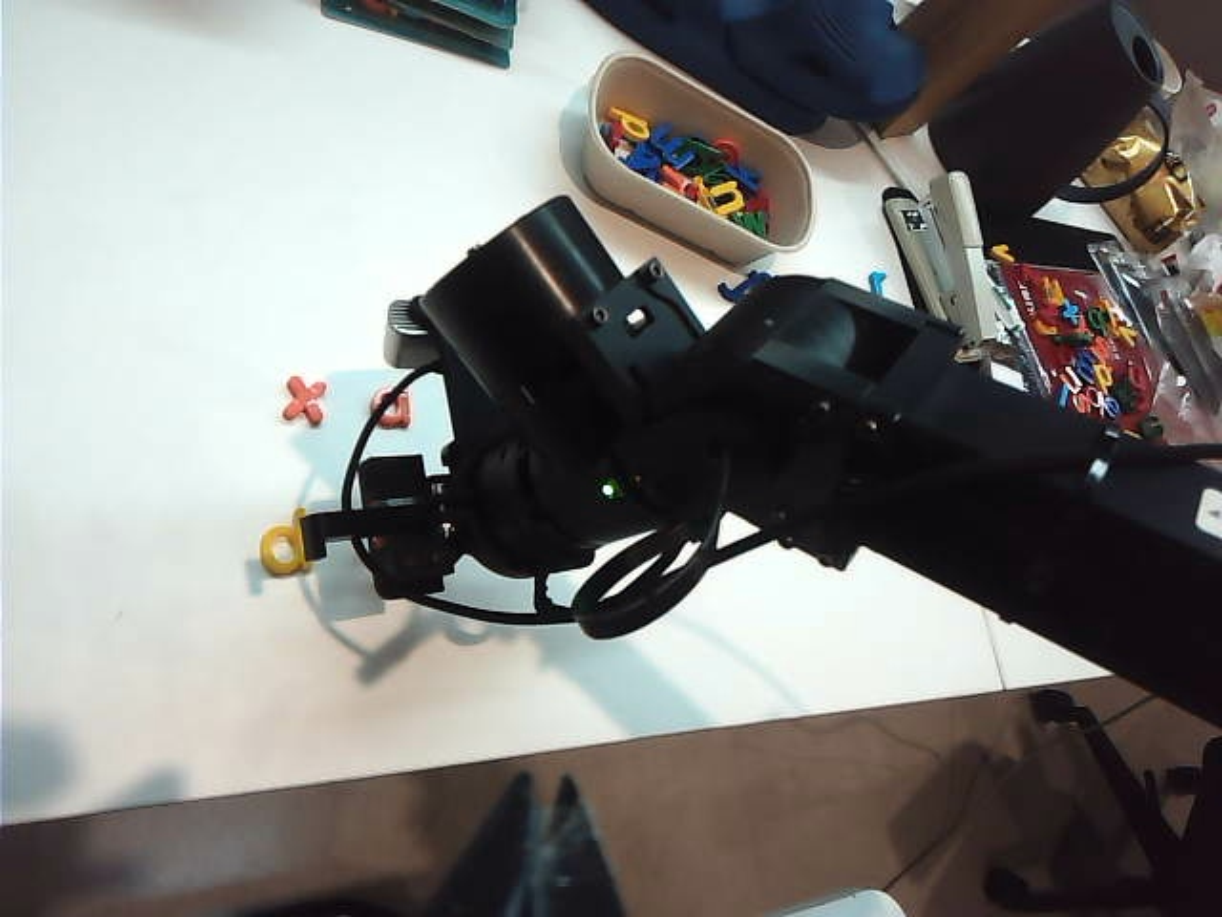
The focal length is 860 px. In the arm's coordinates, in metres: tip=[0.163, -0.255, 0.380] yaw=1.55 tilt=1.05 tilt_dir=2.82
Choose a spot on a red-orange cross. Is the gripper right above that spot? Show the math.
Red-orange cross: pixel (304, 396)
Spot straight below the gripper: (157, 885)
Offset right in the image ≈ -0.011 m, ignoring height (the point only appears right of the landing spot because of the viewpoint)
Offset up in the image ≈ 0.230 m
Image right, in the arm's axes = (cos(yaw), sin(yaw)) = (cos(1.55), sin(1.55)) = (0.021, 1.000)
Image up, in the arm's axes = (-sin(yaw), cos(yaw)) = (-1.000, 0.021)
Move = offset right · image right + offset up · image up = -0.011 · (0.021, 1.000) + 0.230 · (-1.000, 0.021) = (-0.230, -0.006) m
New position = tip + move = (0.163, -0.255) + (-0.230, -0.006) = (-0.067, -0.261) m
Length of the move = √((-0.230)² + (-0.006)²) = 0.230 m
Lined up (within 0.02 m)? 0.230 ≥ 0.02, so no
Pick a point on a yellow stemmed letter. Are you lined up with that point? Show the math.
Yellow stemmed letter: pixel (285, 547)
Spot straight below the gripper: (157, 885)
Offset right in the image ≈ -0.003 m
Offset up in the image ≈ 0.148 m
Image right, in the arm's axes = (cos(yaw), sin(yaw)) = (cos(1.55), sin(1.55)) = (0.021, 1.000)
Image up, in the arm's axes = (-sin(yaw), cos(yaw)) = (-1.000, 0.021)
Move = offset right · image right + offset up · image up = -0.003 · (0.021, 1.000) + 0.148 · (-1.000, 0.021) = (-0.148, 0.000) m
New position = tip + move = (0.163, -0.255) + (-0.148, 0.000) = (0.015, -0.255) m
Length of the move = √((-0.148)² + 0.000²) = 0.148 m
Lined up (within 0.02 m)? 0.148 ≥ 0.02, so no
